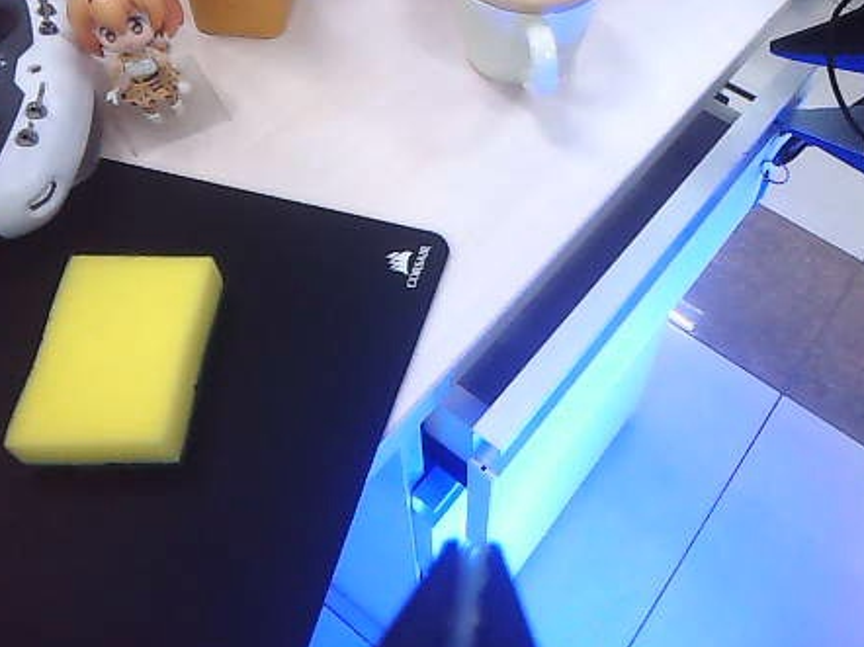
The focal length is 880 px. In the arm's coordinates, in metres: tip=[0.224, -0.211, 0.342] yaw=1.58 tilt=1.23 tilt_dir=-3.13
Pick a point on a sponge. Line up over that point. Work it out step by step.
Sponge: at (118, 356)
Where the gripper would land: below the picture
Gap right in the picture ~ -0.190 m
Gap up in the picture ~ 0.181 m
Picture right, in the arm's axes = (cos(yaw), sin(yaw)) = (cos(1.58), sin(1.58)) = (-0.009, 1.000)
Picture up, in the arm's axes = (-sin(yaw), cos(yaw)) = (-1.000, -0.009)
Move = gap right * picture right + gap up * picture up = -0.190 * (-0.009, 1.000) + 0.181 * (-1.000, -0.009) = (-0.179, -0.192) m
Goal = tip + move = (0.224, -0.211) + (-0.179, -0.192) = (0.045, -0.403) m
Length of the move = sqrt((-0.179)**2 + (-0.192)**2) = 0.262 m
Lined up already (within 0.02 m)? 0.262 >= 0.02, so no
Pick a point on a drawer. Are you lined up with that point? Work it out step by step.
Drawer: at (591, 356)
Where the gripper would land: below the picture
Gap right in the picture ~ 0.031 m
Gap up in the picture ~ 0.231 m
Picture right, in the arm's axes = (cos(yaw), sin(yaw)) = (cos(1.58), sin(1.58)) = (-0.009, 1.000)
Picture up, in the arm's axes = (-sin(yaw), cos(yaw)) = (-1.000, -0.009)
Move = gap right * picture right + gap up * picture up = 0.031 * (-0.009, 1.000) + 0.231 * (-1.000, -0.009) = (-0.231, 0.029) m
Goal = tip + move = (0.224, -0.211) + (-0.231, 0.029) = (-0.007, -0.182) m
Length of the move = sqrt((-0.231)**2 + 0.029**2) = 0.233 m
Lined up (within 0.02 m)? 0.233 >= 0.02, so no
